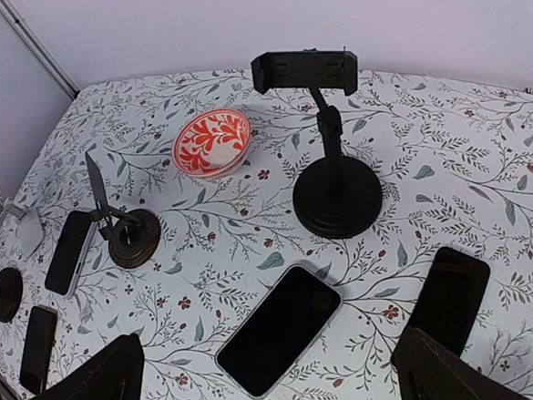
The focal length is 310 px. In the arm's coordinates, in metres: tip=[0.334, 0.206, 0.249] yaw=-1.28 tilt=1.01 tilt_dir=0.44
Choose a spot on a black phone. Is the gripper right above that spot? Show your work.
Black phone: pixel (446, 308)
Spot straight below the gripper: (324, 359)
Error right in the picture ≈ 0.138 m
Error up in the picture ≈ 0.034 m
Picture right, in the arm's axes = (cos(yaw), sin(yaw)) = (cos(-1.28), sin(-1.28)) = (0.287, -0.958)
Picture up, in the arm's axes = (-sin(yaw), cos(yaw)) = (0.958, 0.287)
Move = error right × picture right + error up × picture up = 0.138 × (0.287, -0.958) + 0.034 × (0.958, 0.287) = (0.072, -0.122) m
New position = tip + move = (0.334, 0.206) + (0.072, -0.122) = (0.406, 0.084) m
Distance to move = √(0.072² + (-0.122)²) = 0.142 m
Lined up (within 0.02 m)? 0.142 ≥ 0.02, so no
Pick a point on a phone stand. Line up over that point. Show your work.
Phone stand: pixel (337, 191)
Spot straight below the gripper: (324, 359)
Error right in the picture ≈ 0.035 m
Error up in the picture ≈ 0.185 m
Picture right, in the arm's axes = (cos(yaw), sin(yaw)) = (cos(-1.28), sin(-1.28)) = (0.287, -0.958)
Picture up, in the arm's axes = (-sin(yaw), cos(yaw)) = (0.958, 0.287)
Move = error right × picture right + error up × picture up = 0.035 × (0.287, -0.958) + 0.185 × (0.958, 0.287) = (0.187, 0.020) m
New position = tip + move = (0.334, 0.206) + (0.187, 0.020) = (0.521, 0.226) m
Distance to move = √(0.187² + 0.020²) = 0.188 m
Lined up before the move (within 0.02 m)? 0.188 ≥ 0.02, so no
